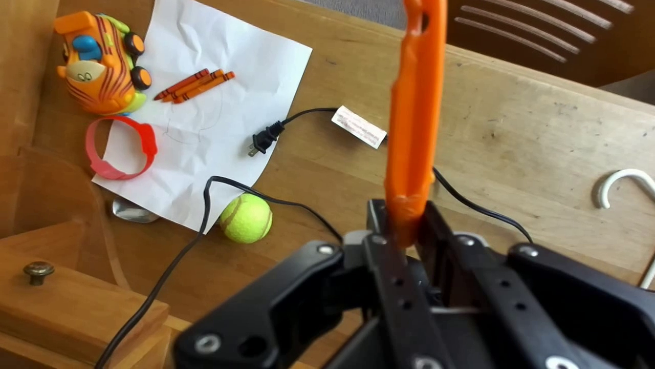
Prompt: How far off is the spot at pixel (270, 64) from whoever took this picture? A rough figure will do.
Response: 0.47 m

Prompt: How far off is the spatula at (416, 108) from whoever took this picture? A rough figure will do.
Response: 0.13 m

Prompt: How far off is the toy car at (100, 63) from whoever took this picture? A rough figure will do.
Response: 0.44 m

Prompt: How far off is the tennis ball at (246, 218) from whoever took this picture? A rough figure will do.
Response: 0.45 m

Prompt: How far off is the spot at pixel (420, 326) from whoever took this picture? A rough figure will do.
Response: 0.08 m

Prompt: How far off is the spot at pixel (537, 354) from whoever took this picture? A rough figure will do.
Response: 0.07 m

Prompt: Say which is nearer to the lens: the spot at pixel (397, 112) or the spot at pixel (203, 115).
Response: the spot at pixel (397, 112)

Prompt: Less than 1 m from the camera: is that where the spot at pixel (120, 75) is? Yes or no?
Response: yes

